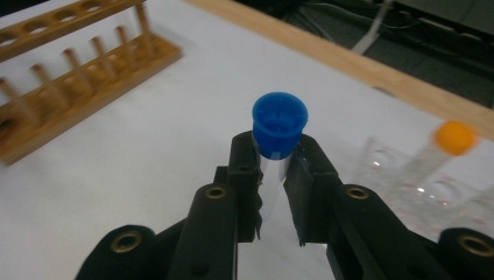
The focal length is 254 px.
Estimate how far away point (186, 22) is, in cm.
42.7
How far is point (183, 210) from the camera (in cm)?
23.7
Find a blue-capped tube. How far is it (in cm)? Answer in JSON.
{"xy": [278, 124], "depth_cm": 7.6}
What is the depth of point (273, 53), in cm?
39.2
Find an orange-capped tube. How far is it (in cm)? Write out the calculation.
Location: (454, 137)
Endpoints: (398, 176), (469, 128)
Apparent size = √((469 - 398)² + (176 - 128)²) = 86 px
Real size ≈ 5.7 cm
Distance = focal length × real size / apparent size = 254 × 5.7 / 86 = 16.8 cm
